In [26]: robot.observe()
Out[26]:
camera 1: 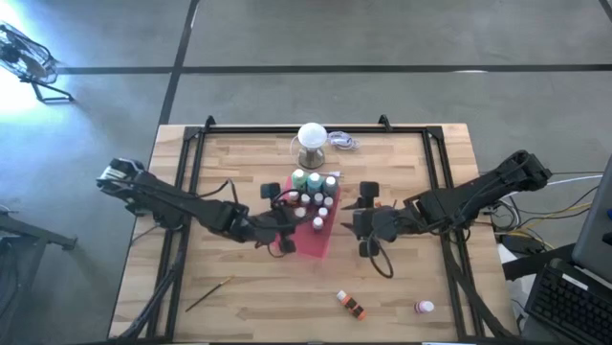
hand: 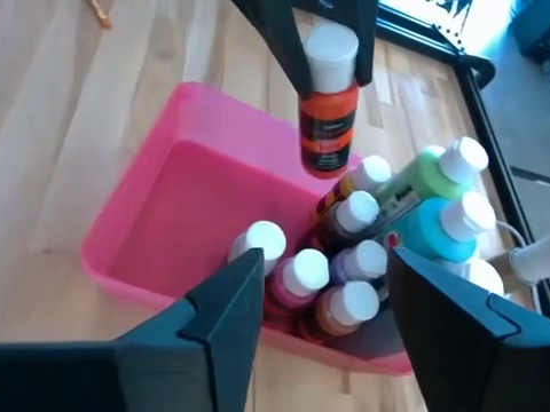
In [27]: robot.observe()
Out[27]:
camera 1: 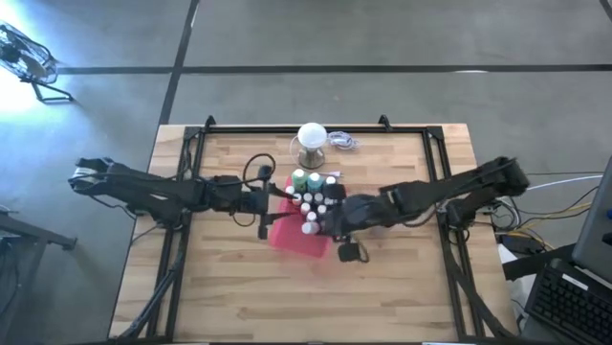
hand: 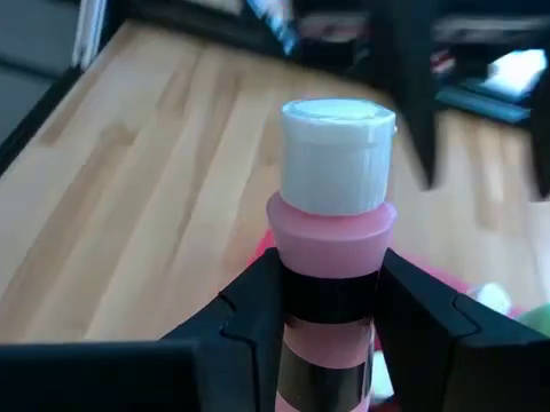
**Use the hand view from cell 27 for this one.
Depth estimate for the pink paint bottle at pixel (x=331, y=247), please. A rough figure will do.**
I'd say 82 mm.

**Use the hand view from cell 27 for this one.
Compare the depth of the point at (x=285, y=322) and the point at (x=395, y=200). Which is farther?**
The point at (x=395, y=200).

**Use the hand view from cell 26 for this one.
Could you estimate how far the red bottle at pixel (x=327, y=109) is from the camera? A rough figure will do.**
181 mm or so.

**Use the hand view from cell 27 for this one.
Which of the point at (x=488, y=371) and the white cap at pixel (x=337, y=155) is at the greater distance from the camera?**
Looks like the white cap at pixel (x=337, y=155).

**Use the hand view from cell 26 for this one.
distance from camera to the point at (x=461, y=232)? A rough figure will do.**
232 mm from the camera.

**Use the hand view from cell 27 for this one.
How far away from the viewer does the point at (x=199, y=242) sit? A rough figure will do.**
Approximately 374 mm.

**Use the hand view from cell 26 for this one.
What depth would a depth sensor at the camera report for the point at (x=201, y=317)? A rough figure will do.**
Around 66 mm.

